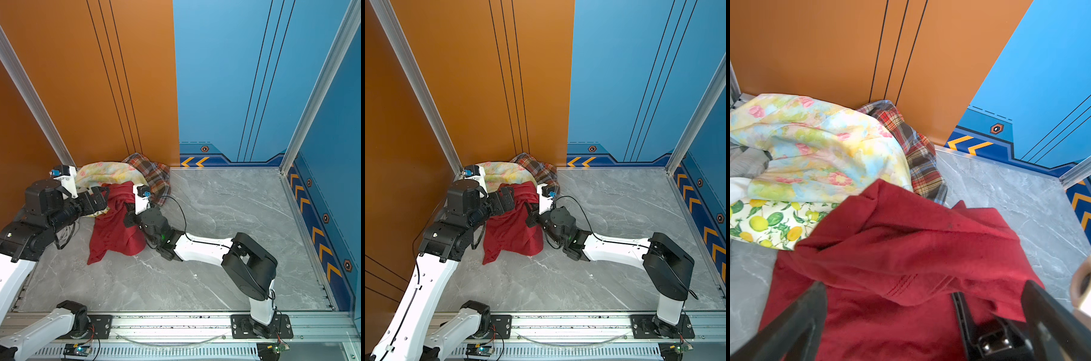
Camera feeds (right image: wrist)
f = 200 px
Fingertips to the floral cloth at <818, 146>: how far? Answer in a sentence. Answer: From the end effector fingertips to the floral cloth at <818, 146> it is 41.5 cm.
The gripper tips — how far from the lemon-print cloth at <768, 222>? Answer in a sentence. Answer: The gap from the gripper tips to the lemon-print cloth at <768, 222> is around 31.7 cm.
